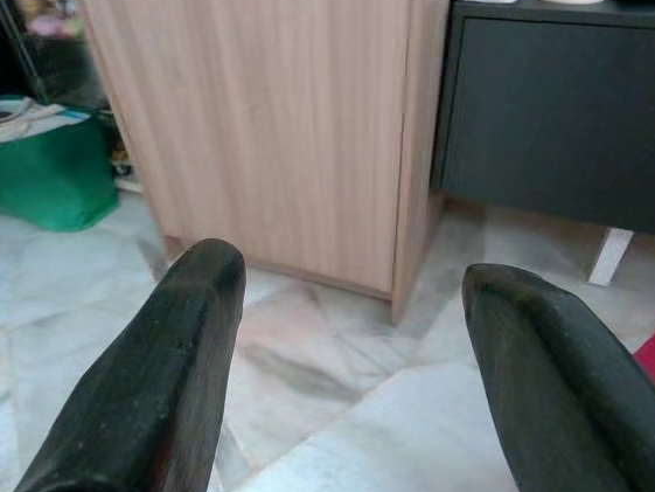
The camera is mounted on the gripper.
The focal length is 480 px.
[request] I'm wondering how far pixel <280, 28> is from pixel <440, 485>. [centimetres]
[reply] 69.4
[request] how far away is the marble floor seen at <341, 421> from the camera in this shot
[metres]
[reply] 0.796
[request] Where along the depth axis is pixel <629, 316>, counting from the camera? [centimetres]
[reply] 93.9
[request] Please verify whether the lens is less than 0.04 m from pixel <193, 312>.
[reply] No.
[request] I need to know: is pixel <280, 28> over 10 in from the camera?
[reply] Yes.
